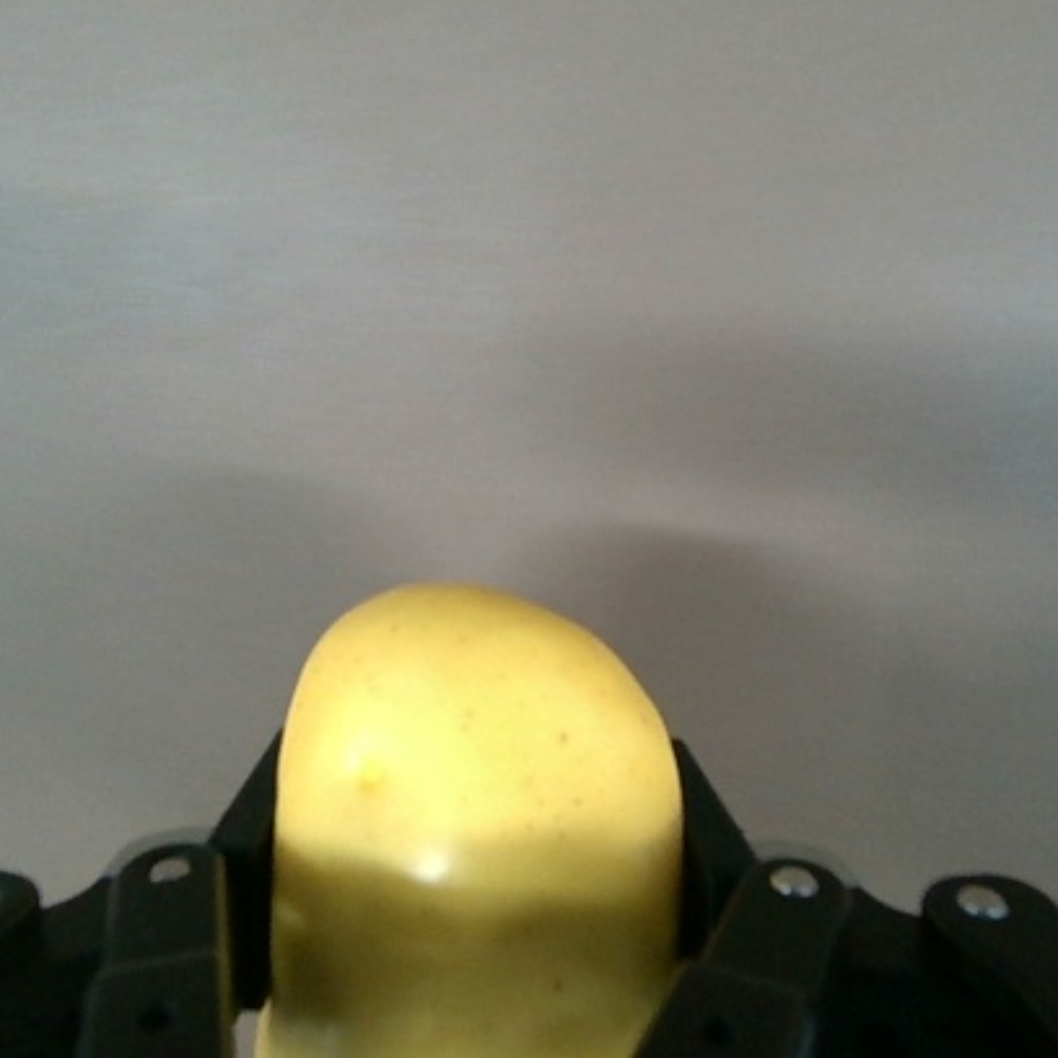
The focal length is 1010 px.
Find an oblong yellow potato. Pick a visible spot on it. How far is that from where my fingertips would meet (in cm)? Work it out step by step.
Where the fingertips would meet: at (487, 826), depth ≈ 16.4 cm
Oblong yellow potato: at (475, 857), depth ≈ 11.5 cm
Forward = object depth − fingertip depth = 11.5 − 16.4 = -4.9 cm
Right of the fingertips ≈ 0.2 cm
Down from the fingertips ≈ -1.5 cm
Total distance = √(forward² + right² + down²) = √((-4.9)² + 0.2² + (-1.5)²) = 5.1 cm
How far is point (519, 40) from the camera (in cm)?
20.6
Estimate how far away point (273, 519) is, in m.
0.220
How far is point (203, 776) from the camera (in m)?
0.226
